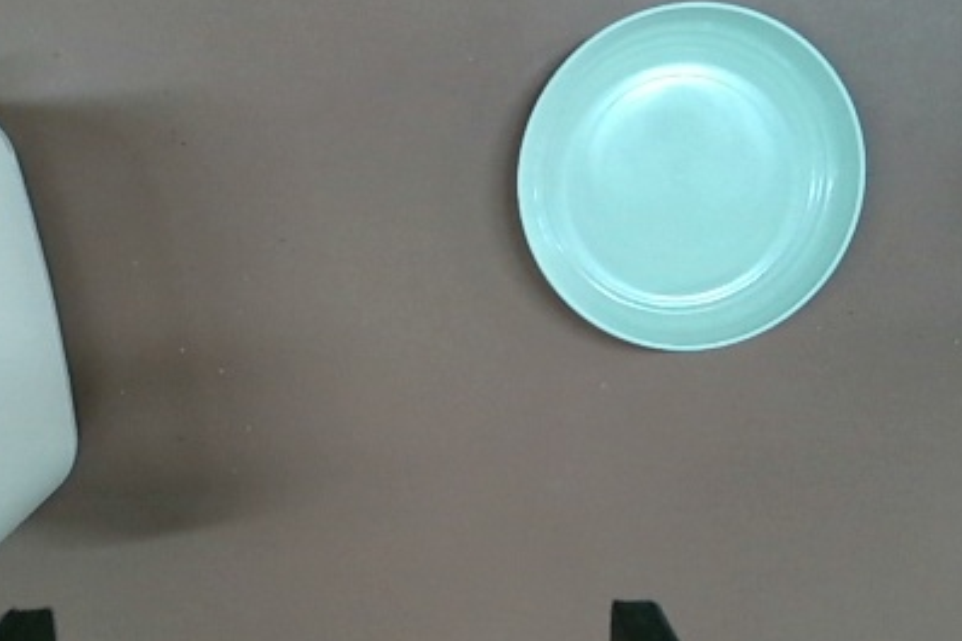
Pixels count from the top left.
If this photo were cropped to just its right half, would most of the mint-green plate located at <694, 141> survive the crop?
yes
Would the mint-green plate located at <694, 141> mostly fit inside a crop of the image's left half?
no
